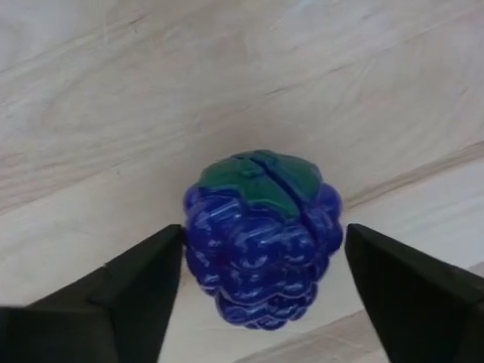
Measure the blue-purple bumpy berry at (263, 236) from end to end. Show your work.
Actual size ≈ 5.4 cm
Opposite edges: (261, 150), (266, 329)
Size in pixels = √((266 - 261)² + (329 - 150)²) = 179 px
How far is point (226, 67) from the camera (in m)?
0.117
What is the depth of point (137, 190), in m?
0.123
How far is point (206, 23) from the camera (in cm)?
11.4
